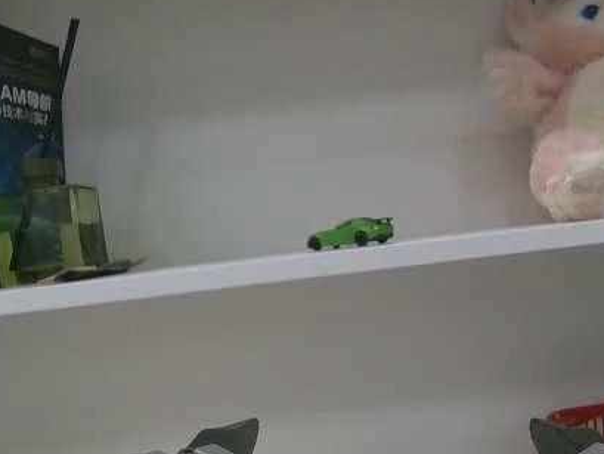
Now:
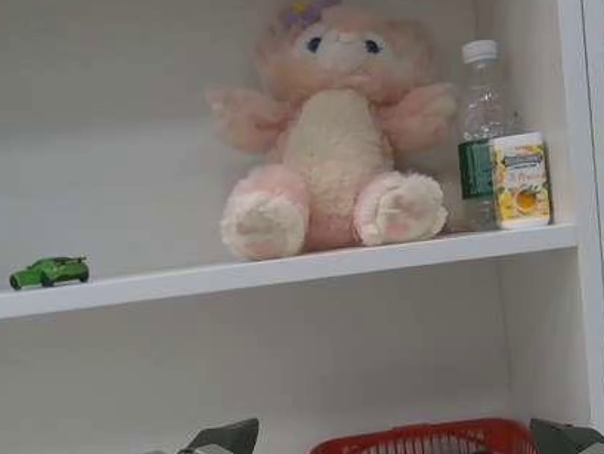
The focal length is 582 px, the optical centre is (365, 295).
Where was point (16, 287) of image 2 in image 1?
[316, 248]
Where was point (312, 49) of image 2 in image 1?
[588, 16]
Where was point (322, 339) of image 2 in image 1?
[549, 310]
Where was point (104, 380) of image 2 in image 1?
[332, 351]
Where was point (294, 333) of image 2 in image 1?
[522, 304]
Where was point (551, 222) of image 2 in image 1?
out of view
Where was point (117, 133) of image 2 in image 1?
[356, 103]
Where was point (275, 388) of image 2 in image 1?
[501, 359]
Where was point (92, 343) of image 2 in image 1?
[322, 313]
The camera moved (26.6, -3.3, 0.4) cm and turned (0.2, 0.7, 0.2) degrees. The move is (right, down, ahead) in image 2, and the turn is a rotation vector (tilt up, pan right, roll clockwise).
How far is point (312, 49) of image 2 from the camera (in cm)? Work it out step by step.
In image 1: (588, 16)
Lens distortion: small
With the camera's turn undone = (588, 16) rotated by (-0.2, -0.7, -0.2) degrees = (579, 19)
Shift in x = 579 - 312 = 267 px
Pixels from centre = 579 - 365 = 214 px
Depth = (focal length * move right - pixels from centre * move ahead) / shift = (582 * 26.6 - 214 * 0.4) / 267 = (15481.2 - 85.6) / 267 = 15395.6 / 267 = 57.7 cm
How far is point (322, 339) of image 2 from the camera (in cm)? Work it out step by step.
In image 1: (549, 310)
Lens distortion: small
With the camera's turn undone = (549, 310) rotated by (-0.2, -0.7, -0.2) degrees = (541, 311)
Shift in x = 541 - 322 = 219 px
Pixels from centre = 541 - 365 = 176 px
Depth = (focal length * move right - pixels from centre * move ahead) / shift = (582 * 26.6 - 176 * 0.4) / 219 = (15481.2 - 70.4) / 219 = 15410.8 / 219 = 70.4 cm
